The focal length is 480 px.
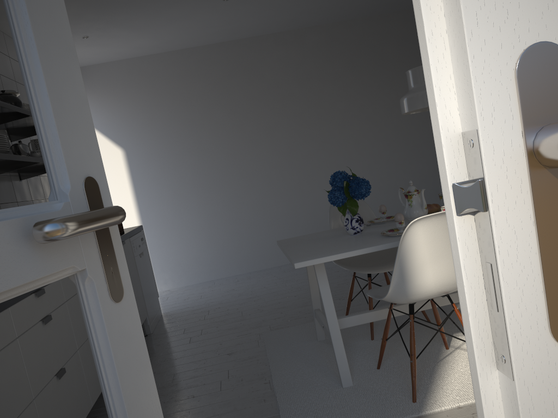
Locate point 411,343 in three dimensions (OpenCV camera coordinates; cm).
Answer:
(58, 50, 210)

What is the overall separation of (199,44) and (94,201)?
4840 millimetres

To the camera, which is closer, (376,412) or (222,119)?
(376,412)

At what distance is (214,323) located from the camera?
383cm

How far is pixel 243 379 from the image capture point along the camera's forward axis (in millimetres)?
2654

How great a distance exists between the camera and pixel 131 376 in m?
0.83

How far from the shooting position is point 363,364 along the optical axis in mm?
2531

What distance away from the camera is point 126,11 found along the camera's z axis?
12.8ft

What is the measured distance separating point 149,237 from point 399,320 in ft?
10.7

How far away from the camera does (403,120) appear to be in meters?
5.58

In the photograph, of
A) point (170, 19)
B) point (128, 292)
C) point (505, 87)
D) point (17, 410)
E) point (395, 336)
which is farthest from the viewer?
point (170, 19)

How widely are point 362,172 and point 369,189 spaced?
10.3 feet

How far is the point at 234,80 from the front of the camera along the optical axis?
5.34 metres

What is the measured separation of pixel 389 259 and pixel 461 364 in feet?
2.83

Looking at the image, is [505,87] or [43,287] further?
[43,287]

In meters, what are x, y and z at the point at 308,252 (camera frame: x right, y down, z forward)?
(0.14, 0.12, 2.38)

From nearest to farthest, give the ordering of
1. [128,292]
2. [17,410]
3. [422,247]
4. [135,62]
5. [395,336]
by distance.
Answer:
[128,292]
[17,410]
[422,247]
[395,336]
[135,62]

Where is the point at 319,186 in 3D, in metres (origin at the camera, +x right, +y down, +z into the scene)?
(0.47, -0.48, 5.56)

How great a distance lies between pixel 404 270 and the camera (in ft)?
6.54

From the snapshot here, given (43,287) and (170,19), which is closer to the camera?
(43,287)

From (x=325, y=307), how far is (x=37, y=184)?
273cm

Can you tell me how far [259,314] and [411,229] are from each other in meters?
2.13

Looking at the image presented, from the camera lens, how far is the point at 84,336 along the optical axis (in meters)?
2.39
